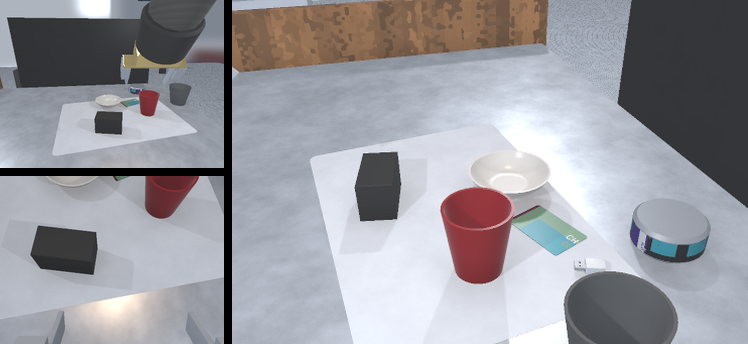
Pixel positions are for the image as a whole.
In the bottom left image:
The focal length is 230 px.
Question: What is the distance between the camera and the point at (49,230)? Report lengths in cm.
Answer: 32.3 centimeters.

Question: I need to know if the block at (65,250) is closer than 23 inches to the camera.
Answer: Yes.

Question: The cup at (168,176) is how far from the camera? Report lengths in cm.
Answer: 38.4 centimeters.

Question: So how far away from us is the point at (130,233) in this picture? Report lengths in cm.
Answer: 38.3 centimeters.

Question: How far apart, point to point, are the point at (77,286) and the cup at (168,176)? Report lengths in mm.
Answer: 229 millimeters.

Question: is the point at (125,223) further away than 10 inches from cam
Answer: Yes.

